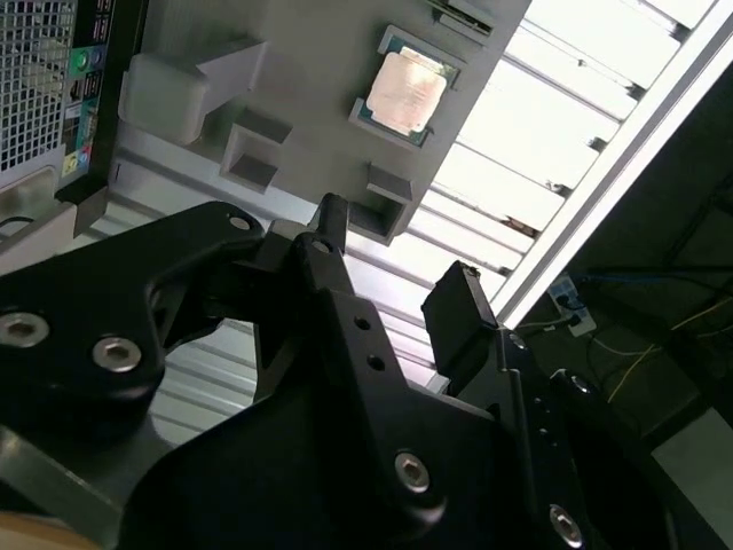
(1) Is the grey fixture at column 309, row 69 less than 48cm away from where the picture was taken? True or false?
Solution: True
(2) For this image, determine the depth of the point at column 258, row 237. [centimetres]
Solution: Approximately 10.7cm
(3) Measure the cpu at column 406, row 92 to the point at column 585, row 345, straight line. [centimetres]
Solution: Approximately 138.4cm
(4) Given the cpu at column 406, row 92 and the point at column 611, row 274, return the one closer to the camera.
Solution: The cpu at column 406, row 92
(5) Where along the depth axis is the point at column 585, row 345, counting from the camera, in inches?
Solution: Approximately 56.8in
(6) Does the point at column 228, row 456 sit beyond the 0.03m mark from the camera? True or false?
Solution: True
